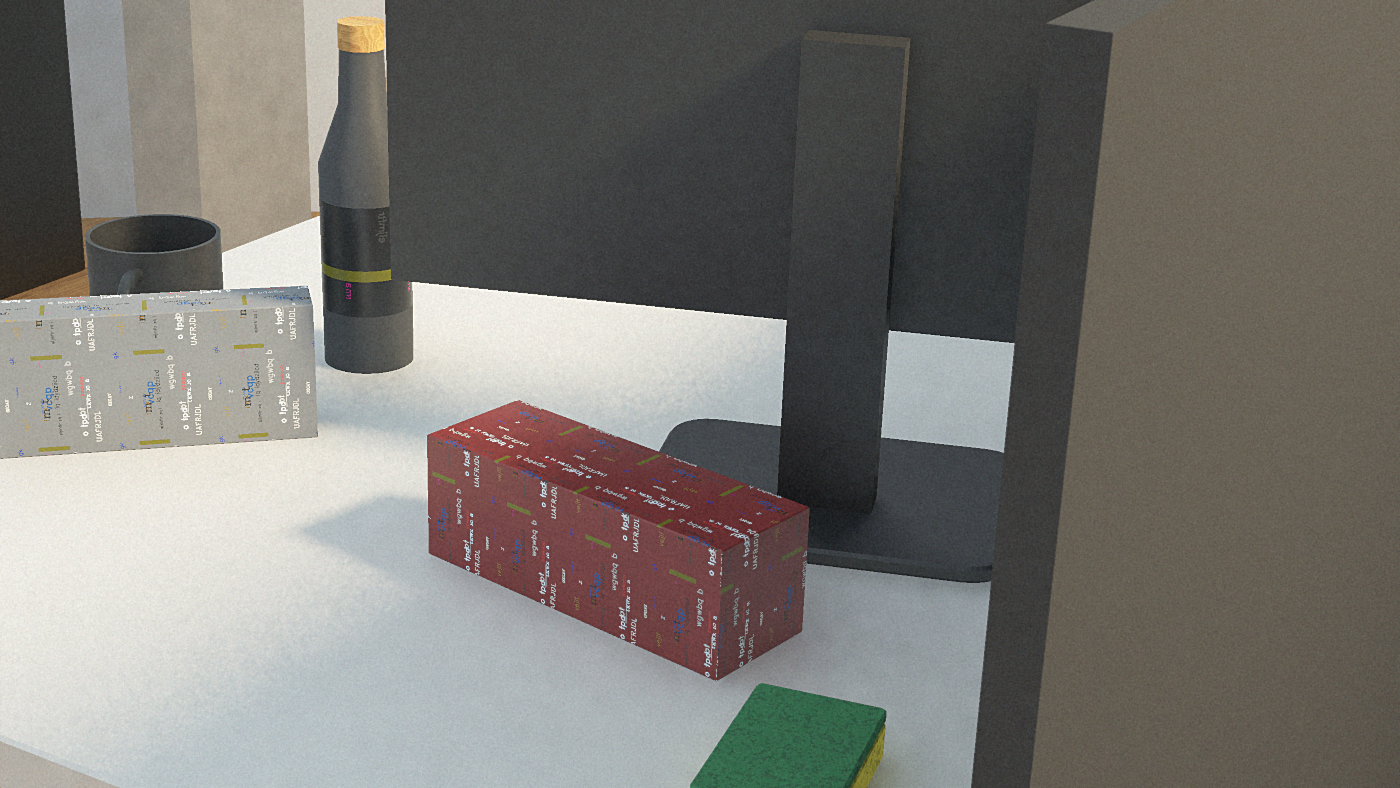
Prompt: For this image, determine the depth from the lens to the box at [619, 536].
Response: 1.0 m

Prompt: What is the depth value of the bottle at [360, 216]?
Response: 1.3 m

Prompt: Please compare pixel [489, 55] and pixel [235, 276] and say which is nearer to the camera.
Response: pixel [489, 55]

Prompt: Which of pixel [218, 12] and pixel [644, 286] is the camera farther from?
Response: pixel [218, 12]

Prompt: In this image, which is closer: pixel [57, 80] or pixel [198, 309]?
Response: pixel [198, 309]

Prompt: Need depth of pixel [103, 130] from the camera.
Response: 4.1 m

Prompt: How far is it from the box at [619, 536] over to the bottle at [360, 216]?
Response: 0.4 m

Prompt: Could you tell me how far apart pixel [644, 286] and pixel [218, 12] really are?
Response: 2.6 m

